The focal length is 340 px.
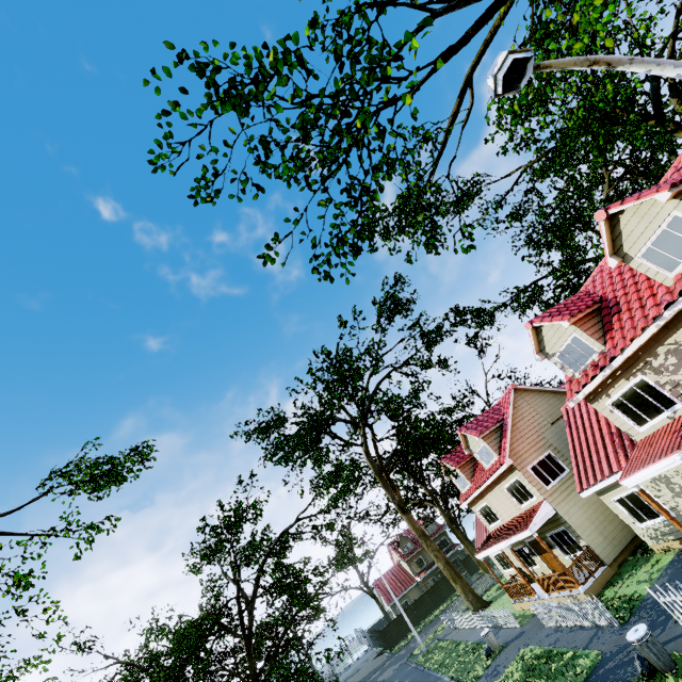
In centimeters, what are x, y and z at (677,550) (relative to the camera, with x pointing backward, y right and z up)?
(-1384, 1364, -850)

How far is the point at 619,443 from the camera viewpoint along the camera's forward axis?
14.4 metres

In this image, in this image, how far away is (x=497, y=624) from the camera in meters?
21.2

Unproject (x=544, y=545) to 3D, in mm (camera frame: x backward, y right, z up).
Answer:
(-16797, 9999, -10052)

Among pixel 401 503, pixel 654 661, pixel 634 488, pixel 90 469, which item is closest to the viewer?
pixel 654 661

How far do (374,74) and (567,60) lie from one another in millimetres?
2301

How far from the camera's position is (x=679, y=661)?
898 centimetres

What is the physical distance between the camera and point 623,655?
35.6ft

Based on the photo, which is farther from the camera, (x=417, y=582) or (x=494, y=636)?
(x=417, y=582)

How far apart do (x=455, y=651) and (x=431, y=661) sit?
362 cm

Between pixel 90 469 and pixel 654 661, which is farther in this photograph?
pixel 90 469

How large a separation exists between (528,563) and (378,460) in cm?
1375

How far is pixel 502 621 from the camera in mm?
21688

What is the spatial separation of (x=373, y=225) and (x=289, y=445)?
27927mm

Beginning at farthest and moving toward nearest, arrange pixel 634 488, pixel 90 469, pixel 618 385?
1. pixel 90 469
2. pixel 618 385
3. pixel 634 488

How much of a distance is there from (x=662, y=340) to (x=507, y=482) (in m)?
12.7

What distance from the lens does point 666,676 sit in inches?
351

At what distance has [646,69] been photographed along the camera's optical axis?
13.7 ft

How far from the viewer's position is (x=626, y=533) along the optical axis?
17.1 metres

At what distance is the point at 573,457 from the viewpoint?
17.4 metres

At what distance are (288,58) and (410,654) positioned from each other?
44171mm

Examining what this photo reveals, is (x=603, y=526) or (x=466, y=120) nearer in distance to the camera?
(x=466, y=120)

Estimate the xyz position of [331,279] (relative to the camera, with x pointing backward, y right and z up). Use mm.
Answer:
(-7832, -208, 1407)
